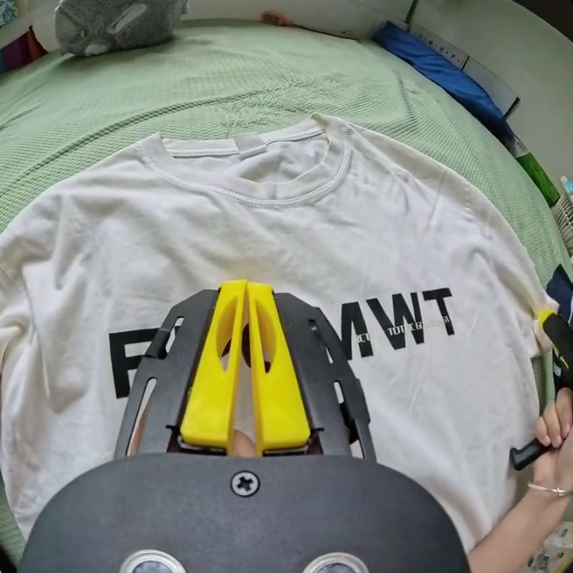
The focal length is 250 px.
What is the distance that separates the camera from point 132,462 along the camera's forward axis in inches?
1.63

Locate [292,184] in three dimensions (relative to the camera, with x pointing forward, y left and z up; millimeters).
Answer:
(221, -7, 95)

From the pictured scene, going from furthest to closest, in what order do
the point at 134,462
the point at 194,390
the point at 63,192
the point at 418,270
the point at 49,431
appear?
the point at 418,270, the point at 63,192, the point at 49,431, the point at 194,390, the point at 134,462

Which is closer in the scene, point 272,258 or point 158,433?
point 158,433

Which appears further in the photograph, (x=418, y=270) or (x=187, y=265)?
(x=418, y=270)

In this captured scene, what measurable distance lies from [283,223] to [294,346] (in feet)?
0.45

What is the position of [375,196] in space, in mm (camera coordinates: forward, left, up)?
(245, -95, 95)

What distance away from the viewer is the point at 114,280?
0.506ft

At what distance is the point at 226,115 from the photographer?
27.7 cm

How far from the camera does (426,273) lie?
223 millimetres

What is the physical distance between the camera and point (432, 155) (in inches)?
13.06

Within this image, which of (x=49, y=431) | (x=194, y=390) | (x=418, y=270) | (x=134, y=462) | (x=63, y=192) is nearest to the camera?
(x=134, y=462)

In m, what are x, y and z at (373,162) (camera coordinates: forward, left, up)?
(0.267, -0.107, 0.148)

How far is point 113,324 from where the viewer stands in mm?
144

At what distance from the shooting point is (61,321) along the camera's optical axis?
13.2 centimetres

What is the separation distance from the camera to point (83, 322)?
138mm

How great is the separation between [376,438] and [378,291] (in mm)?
116

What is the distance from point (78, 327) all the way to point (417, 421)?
270 millimetres

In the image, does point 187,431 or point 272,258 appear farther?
point 272,258

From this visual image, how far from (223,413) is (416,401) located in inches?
6.72

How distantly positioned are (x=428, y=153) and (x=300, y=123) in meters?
0.22

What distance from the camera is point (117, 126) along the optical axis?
23.3 centimetres

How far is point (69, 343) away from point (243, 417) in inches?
5.50
